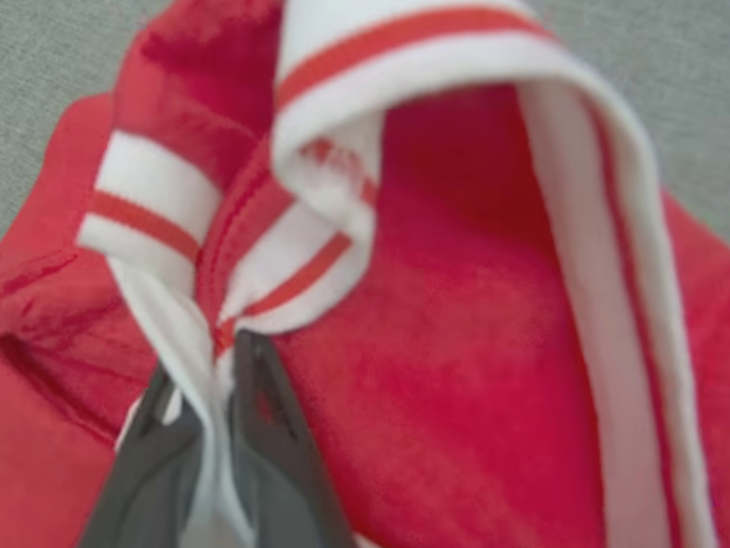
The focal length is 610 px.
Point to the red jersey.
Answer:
(487, 393)

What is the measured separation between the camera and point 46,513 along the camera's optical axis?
127mm

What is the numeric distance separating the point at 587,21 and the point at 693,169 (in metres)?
0.05

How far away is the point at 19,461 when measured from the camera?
13.0 cm

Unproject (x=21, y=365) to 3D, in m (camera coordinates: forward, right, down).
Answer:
(0.137, -0.086, 0.023)

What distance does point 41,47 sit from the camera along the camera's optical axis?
18.7 centimetres

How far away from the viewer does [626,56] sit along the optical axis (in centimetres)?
19.2

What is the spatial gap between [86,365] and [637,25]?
182 mm

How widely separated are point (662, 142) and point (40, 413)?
175 mm

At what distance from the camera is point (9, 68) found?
18.4 centimetres

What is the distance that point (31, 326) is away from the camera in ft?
0.43

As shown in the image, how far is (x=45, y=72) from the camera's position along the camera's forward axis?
183mm

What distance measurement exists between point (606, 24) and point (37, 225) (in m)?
0.17

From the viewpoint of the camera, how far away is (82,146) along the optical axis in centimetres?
15.7

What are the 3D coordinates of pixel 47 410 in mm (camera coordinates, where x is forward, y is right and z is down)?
(132, -75, 33)
